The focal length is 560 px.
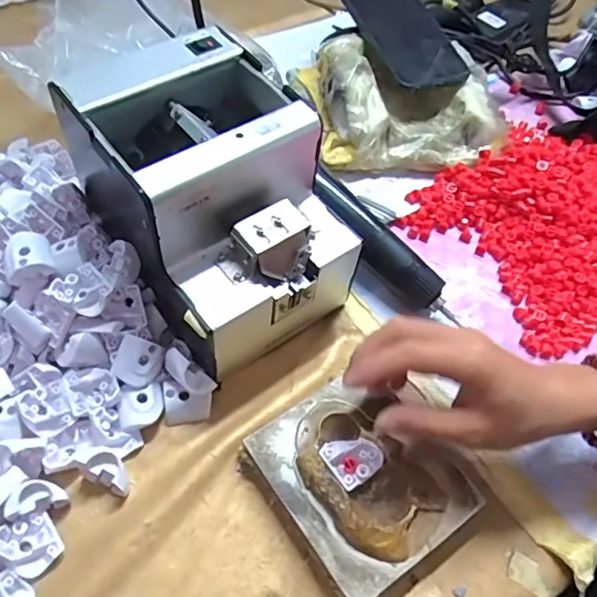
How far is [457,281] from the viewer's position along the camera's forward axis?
0.475 metres

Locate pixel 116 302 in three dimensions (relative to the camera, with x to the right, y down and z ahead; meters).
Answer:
(-0.126, 0.003, 0.382)

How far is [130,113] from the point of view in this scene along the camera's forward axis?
382 mm

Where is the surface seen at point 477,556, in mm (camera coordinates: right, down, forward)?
(109, 158, 346)

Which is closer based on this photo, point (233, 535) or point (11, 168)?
point (233, 535)

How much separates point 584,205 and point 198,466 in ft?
1.274

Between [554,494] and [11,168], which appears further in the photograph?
[11,168]

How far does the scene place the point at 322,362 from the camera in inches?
16.13

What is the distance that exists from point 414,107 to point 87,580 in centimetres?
48.2

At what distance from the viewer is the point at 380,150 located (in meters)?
0.515

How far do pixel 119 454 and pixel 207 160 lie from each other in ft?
0.641

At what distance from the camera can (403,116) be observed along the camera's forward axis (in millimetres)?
565

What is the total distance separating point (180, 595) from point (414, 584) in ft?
0.450

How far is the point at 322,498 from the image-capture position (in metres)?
0.330

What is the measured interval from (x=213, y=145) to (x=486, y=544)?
297mm

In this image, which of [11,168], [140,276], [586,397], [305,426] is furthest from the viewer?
[11,168]

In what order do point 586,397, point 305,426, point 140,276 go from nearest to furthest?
point 586,397
point 305,426
point 140,276

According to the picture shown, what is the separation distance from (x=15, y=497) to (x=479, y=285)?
0.367 m

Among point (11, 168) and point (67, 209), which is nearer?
point (67, 209)

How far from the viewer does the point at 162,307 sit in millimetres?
397

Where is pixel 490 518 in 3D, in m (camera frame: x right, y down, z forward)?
(0.122, 0.139, 0.358)

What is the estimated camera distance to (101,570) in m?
0.323

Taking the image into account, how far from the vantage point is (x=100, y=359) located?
38.1cm
